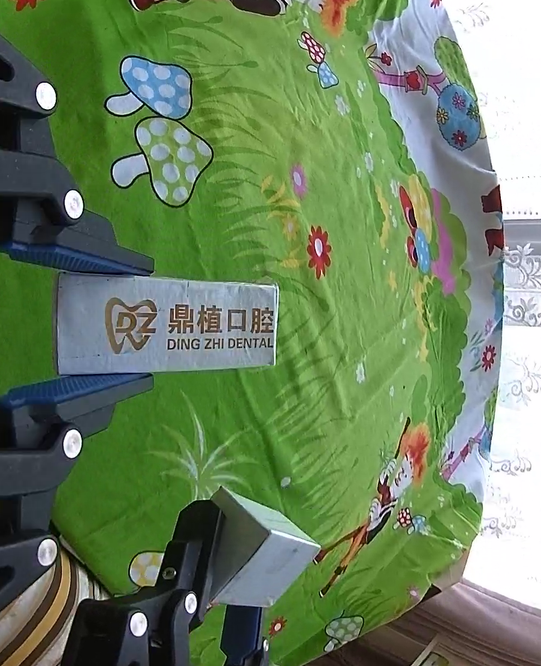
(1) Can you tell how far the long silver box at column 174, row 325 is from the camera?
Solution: 11.5 cm.
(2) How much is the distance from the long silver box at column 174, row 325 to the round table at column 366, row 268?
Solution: 26.3 cm.
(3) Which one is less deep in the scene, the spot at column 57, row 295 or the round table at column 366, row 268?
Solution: The spot at column 57, row 295.
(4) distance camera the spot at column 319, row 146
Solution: 28.4 cm.
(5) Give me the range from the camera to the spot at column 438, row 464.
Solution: 53.6 cm.
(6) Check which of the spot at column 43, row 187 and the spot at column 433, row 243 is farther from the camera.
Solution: The spot at column 433, row 243.
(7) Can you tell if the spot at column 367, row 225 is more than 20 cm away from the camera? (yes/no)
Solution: Yes.
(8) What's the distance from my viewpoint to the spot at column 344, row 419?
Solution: 33.8 cm.
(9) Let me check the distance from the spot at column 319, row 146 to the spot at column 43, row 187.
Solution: 27.2 cm.
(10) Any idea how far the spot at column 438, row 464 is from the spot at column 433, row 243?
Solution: 34.9 cm.
